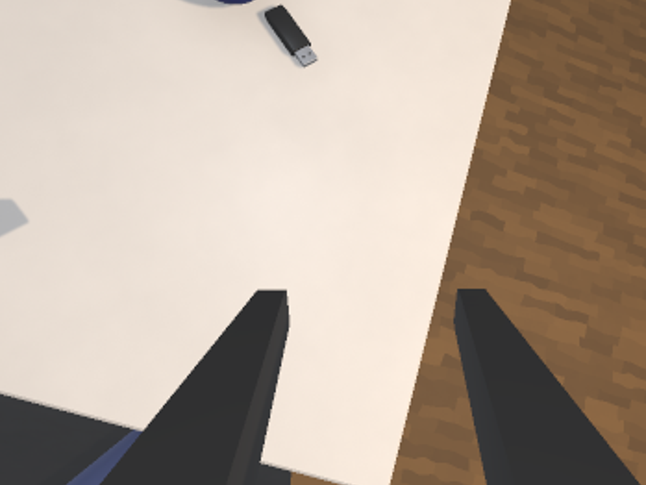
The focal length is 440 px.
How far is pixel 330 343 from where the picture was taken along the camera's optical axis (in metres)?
0.295

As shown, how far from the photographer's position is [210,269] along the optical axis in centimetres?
29.6

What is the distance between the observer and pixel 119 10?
312 mm

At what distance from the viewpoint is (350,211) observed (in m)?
0.305

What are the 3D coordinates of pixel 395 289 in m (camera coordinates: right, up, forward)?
(0.050, -0.030, 0.300)

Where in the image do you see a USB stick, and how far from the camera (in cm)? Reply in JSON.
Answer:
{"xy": [291, 36], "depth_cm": 30.9}

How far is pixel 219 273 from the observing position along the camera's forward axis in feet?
0.972

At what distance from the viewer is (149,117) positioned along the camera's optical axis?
305 millimetres

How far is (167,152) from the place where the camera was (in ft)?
0.994

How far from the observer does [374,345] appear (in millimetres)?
296
